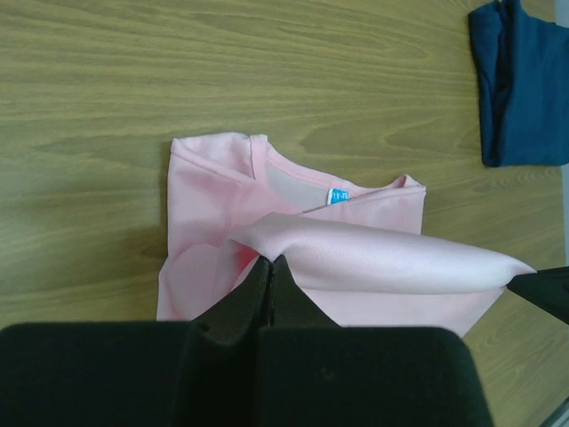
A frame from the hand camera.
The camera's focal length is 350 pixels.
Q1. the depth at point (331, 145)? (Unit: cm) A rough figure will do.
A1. I'd estimate 32 centimeters.

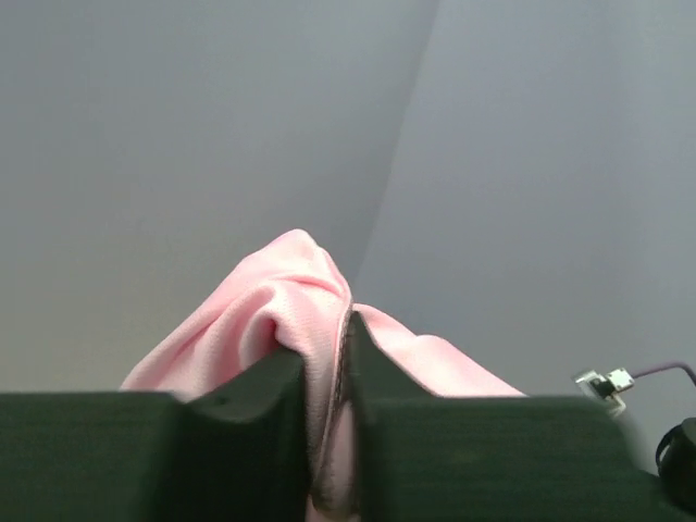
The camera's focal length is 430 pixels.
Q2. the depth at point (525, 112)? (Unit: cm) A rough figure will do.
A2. I'd estimate 74 centimeters.

